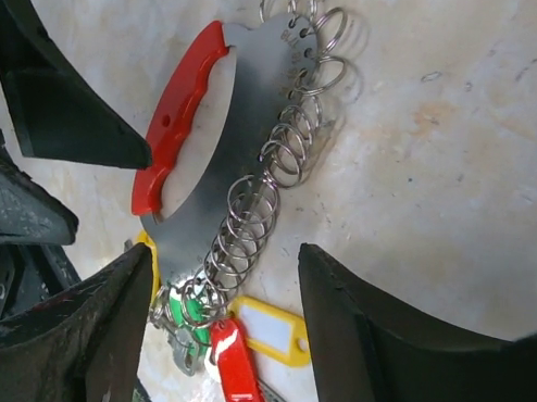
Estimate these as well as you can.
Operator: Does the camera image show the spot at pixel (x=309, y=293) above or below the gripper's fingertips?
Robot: The spot at pixel (x=309, y=293) appears below the gripper's fingertips in the camera image.
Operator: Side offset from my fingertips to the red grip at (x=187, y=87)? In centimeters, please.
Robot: It's 2.3 centimeters left.
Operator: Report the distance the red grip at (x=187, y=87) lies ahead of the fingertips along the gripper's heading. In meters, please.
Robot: Roughly 0.108 meters ahead of the tips.
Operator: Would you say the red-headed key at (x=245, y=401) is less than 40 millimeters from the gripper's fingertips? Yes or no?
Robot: No.
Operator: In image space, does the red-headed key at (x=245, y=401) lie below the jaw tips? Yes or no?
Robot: Yes.
